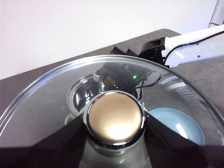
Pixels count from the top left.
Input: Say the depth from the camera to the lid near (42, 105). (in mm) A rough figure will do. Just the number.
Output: 180
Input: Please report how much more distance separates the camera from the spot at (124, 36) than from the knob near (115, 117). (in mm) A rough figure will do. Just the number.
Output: 958
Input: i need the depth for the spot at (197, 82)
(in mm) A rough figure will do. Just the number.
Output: 726
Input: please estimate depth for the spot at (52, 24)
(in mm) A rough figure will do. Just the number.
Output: 773
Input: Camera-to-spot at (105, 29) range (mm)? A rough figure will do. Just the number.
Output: 950
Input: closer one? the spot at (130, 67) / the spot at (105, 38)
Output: spot at (130, 67)
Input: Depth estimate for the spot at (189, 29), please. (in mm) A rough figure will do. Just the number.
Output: 1430
